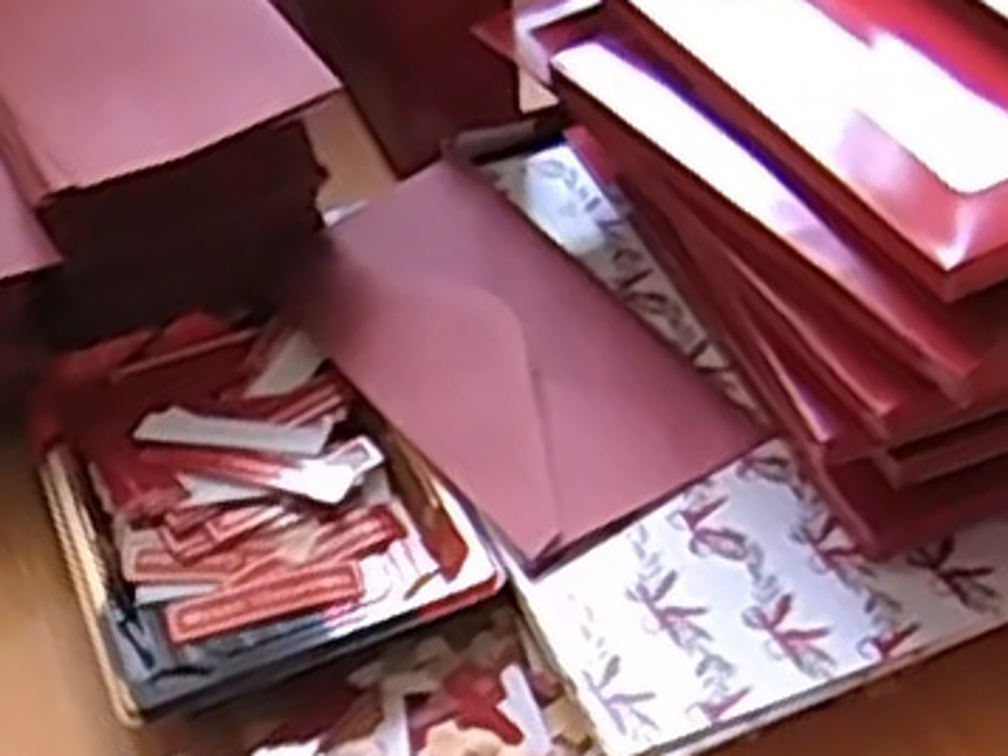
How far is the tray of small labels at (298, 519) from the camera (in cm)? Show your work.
Edge pixels: (95, 658), (475, 522)
Actual span ≈ 12.7 cm
Span in pixels = √((475 − 95)² + (658 − 522)²) = 404 px
Focal length ≈ 1730 px
Depth = focal length × actual span / span in pixels = 1730 × 12.7 / 404 = 54.4 cm
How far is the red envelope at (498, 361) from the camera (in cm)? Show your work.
Edge pixels: (360, 205), (651, 508)
Actual span ≈ 13.6 cm
Span in pixels = √((651 − 360)² + (508 − 205)²) = 420 px
Depth = focal length × actual span / span in pixels = 1730 × 13.6 / 420 = 56.0 cm
